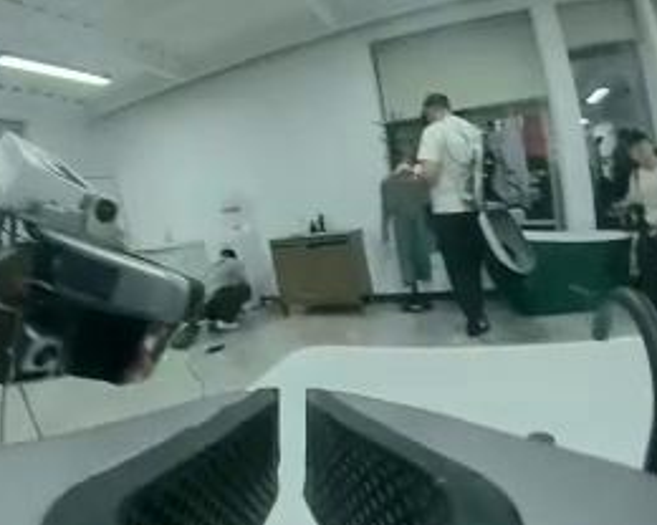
**Question:** the spot at pixel (132, 213) further from lens than the spot at pixel (299, 261)
Yes or no?
**Answer:** Yes

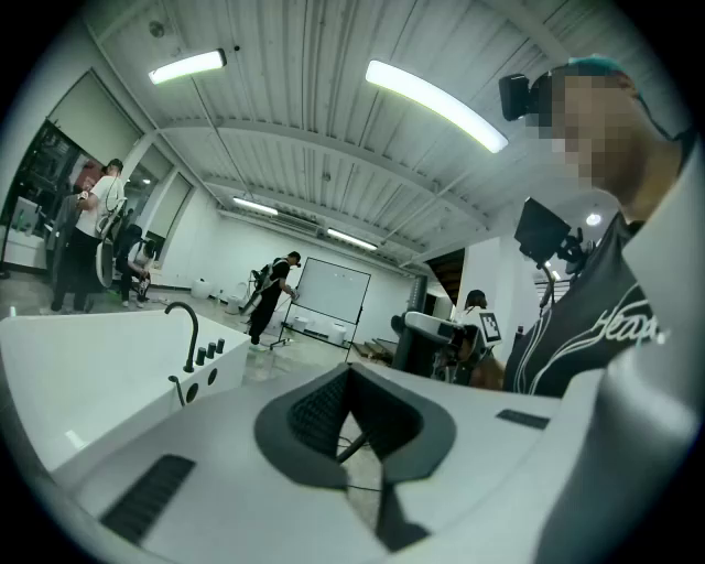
**Question:** the spot at pixel (266, 208) further from lens than the spot at pixel (366, 186)
Yes or no?
**Answer:** Yes

